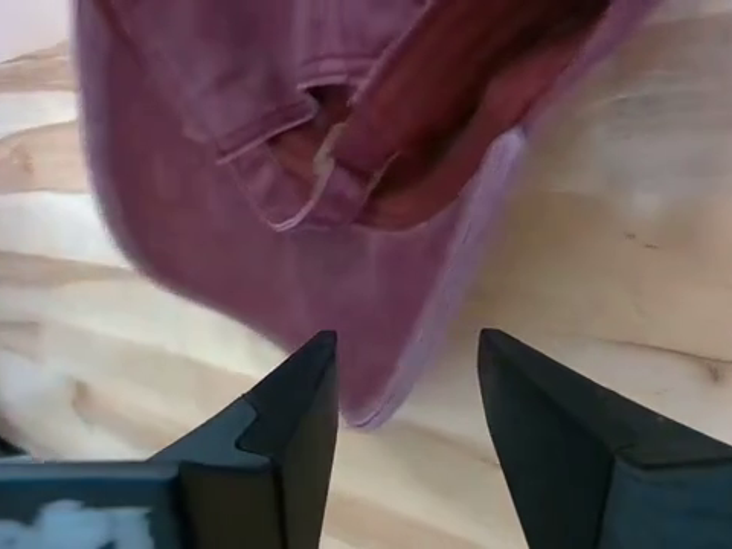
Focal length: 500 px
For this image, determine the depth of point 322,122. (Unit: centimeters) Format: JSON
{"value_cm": 18.2}
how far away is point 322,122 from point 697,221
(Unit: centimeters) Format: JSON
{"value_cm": 12.4}
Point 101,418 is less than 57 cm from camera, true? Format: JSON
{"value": true}
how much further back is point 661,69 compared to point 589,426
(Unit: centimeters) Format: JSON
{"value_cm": 6.5}
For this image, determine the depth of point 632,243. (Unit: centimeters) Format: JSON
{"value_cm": 14.3}
